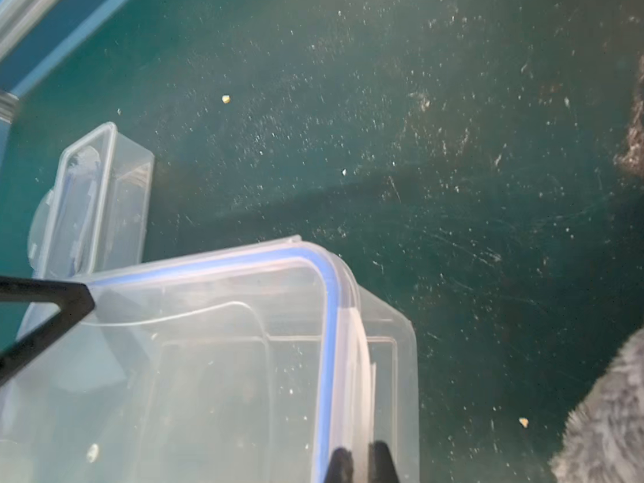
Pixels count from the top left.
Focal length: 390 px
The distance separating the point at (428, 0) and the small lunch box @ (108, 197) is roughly 28.3 cm.
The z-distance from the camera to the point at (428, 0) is 24.4 cm.
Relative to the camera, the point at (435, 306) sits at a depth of 19.0 cm.
